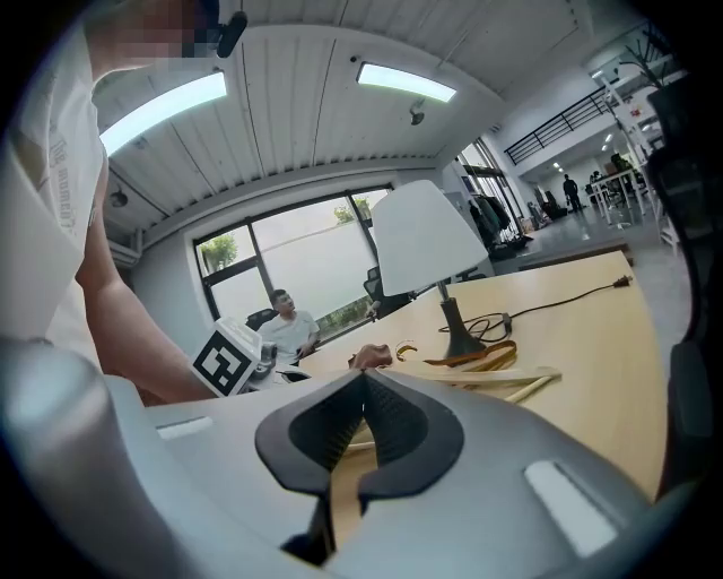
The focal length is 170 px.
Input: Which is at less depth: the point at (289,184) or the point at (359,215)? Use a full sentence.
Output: Of the point at (289,184) and the point at (359,215), the camera is closer to the point at (289,184).
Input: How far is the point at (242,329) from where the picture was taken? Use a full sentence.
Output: In this image, the depth of the point at (242,329) is roughly 0.19m.
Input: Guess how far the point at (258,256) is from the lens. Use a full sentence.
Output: The camera sees the point at (258,256) at a depth of 2.20m.
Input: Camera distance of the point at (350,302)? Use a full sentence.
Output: In camera coordinates, the point at (350,302) has a depth of 2.57m.
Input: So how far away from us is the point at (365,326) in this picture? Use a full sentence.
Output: The camera sees the point at (365,326) at a depth of 2.50m.
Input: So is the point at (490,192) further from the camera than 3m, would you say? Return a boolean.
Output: true
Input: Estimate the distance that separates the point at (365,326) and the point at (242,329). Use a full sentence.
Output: Measured point to point, the point at (365,326) and the point at (242,329) are 2.39m apart.
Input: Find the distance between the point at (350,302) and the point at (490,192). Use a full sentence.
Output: The estimated distance from the point at (490,192) to the point at (350,302) is 5.04m.
